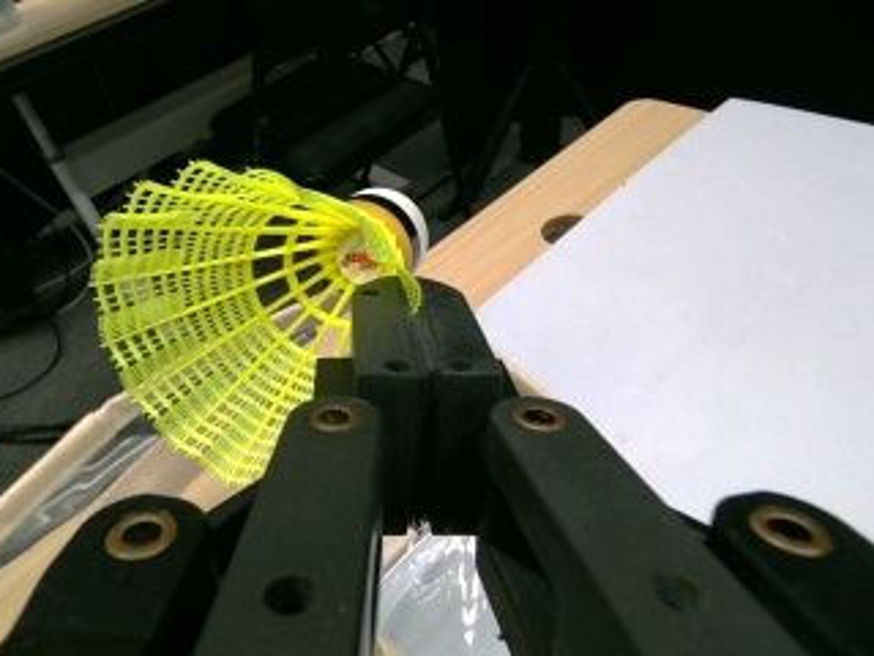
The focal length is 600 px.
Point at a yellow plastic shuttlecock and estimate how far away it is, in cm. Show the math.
Position in the image: (225, 321)
Edges: (135, 401), (322, 194)
Apparent size = √((322 − 135)² + (401 − 194)²) = 279 px
Physical size ≈ 6.9 cm
Distance = focal length × physical size ÷ apparent size = 600 × 6.9 ÷ 279 = 14.8 cm
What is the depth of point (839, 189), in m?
0.481
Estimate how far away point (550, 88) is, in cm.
149.1
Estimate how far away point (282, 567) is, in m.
0.053
